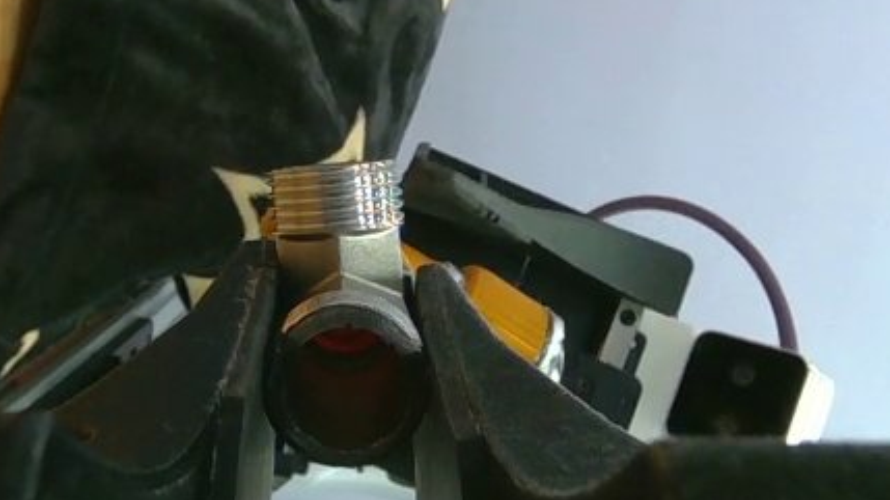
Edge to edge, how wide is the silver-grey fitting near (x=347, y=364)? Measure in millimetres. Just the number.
16
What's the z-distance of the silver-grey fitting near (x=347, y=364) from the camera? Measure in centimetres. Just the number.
11.5
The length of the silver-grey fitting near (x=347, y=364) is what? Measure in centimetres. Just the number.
4.0
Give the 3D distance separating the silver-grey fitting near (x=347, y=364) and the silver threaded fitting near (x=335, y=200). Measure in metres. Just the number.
0.023
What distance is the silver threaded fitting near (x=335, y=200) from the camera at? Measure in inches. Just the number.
5.0
